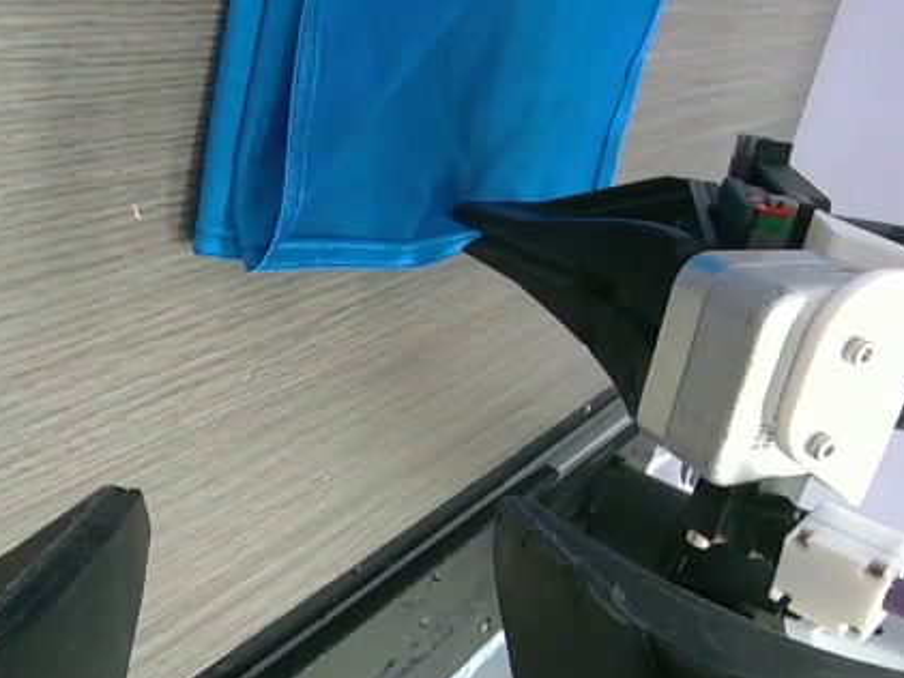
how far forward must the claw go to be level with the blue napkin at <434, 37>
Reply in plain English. In the pointing direction, the distance still to close between the jaws and the blue napkin at <434, 37> is 6.5 inches.
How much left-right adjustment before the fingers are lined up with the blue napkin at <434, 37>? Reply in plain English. The TCP must translate sideways to align with the blue napkin at <434, 37>, by 1.4 inches to the right.
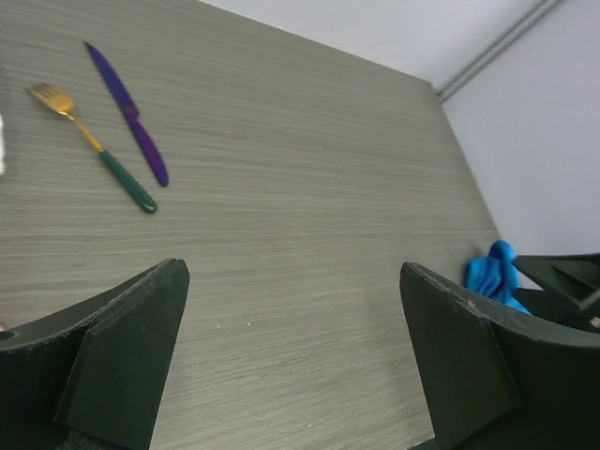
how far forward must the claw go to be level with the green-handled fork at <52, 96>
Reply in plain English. In the pointing direction, the distance still to close between the jaws and the green-handled fork at <52, 96> is 10.9 inches.
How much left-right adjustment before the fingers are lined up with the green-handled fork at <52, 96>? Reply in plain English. The TCP must translate sideways to align with the green-handled fork at <52, 96>, by 10.2 inches to the left.
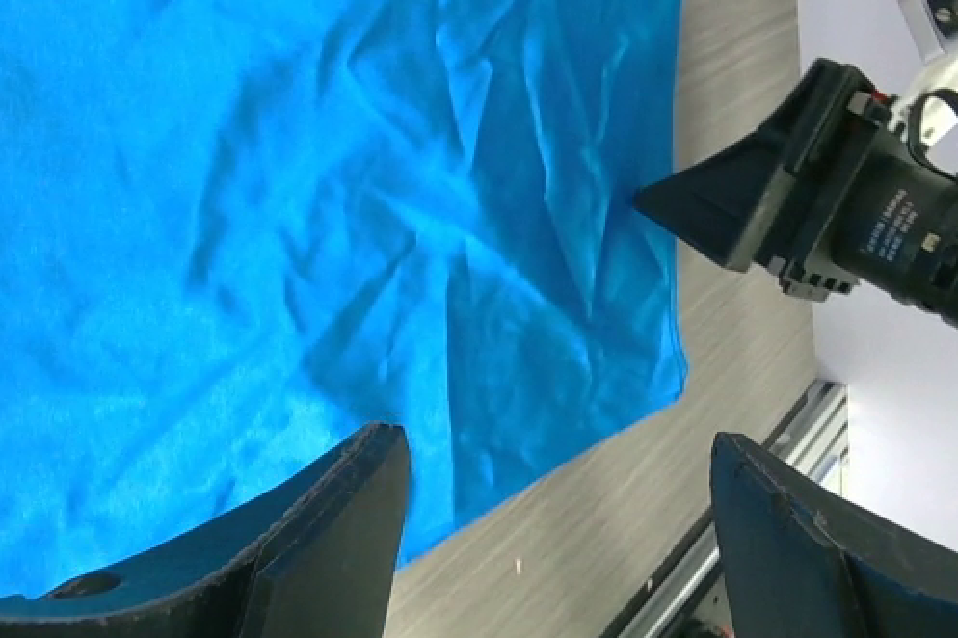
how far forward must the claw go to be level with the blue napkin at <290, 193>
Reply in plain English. In the pointing direction, the distance still to close between the jaws and the blue napkin at <290, 193> is 4.8 inches.
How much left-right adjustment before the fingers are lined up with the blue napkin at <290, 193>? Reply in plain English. The TCP must translate sideways to align with the blue napkin at <290, 193>, by 3.6 inches to the left.
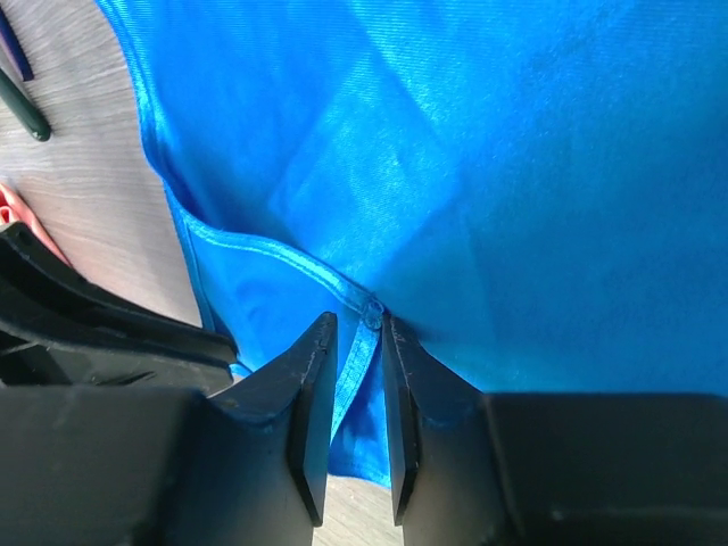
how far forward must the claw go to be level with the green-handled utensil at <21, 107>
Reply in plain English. In the pointing direction, the distance still to close between the jaws and the green-handled utensil at <21, 107> is 7.1 inches.
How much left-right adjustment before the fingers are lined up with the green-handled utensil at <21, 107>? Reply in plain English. The TCP must translate sideways to align with the green-handled utensil at <21, 107>, by 8.6 inches to the left.
